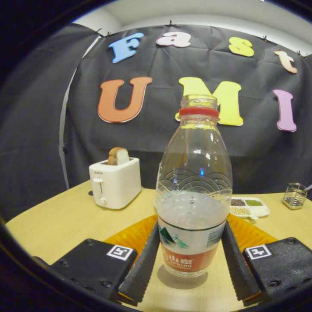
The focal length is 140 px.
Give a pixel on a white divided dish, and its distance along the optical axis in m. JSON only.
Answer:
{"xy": [253, 208], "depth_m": 0.376}

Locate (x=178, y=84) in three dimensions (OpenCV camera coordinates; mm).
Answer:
(93, -435, 651)

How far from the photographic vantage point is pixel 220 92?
0.614 meters

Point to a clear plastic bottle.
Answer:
[193,190]

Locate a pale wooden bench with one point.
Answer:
[64,221]

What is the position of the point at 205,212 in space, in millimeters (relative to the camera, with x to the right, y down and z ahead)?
(31, 43, 81)

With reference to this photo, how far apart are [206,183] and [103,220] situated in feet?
1.289

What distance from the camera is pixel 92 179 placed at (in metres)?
0.424

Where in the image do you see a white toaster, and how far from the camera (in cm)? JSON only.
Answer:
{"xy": [116, 182], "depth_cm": 41.8}

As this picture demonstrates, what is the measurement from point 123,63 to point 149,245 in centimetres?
99.1

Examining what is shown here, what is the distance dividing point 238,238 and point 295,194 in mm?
529

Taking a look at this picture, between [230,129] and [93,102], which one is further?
[93,102]

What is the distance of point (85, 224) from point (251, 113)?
88.2 centimetres

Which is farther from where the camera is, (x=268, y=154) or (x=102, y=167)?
(x=268, y=154)

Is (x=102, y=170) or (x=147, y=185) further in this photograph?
(x=147, y=185)

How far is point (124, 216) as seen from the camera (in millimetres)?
395

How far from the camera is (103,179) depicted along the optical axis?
411 millimetres

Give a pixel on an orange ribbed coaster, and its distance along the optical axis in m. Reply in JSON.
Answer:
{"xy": [130, 236], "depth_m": 0.095}

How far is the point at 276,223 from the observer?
0.274 metres

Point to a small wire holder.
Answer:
(294,195)

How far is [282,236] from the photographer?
20.7cm

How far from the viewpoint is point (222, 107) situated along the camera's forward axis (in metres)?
0.613

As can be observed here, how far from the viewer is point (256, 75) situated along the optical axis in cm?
56.2
